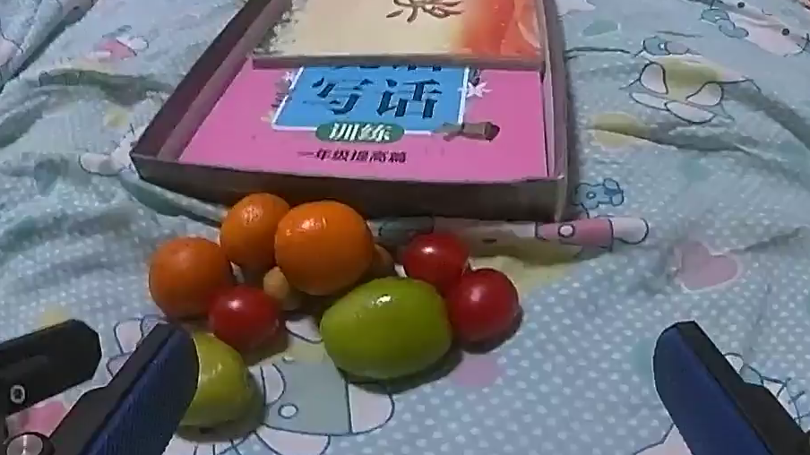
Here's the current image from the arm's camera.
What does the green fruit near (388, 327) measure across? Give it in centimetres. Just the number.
5.0
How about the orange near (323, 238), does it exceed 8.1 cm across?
no
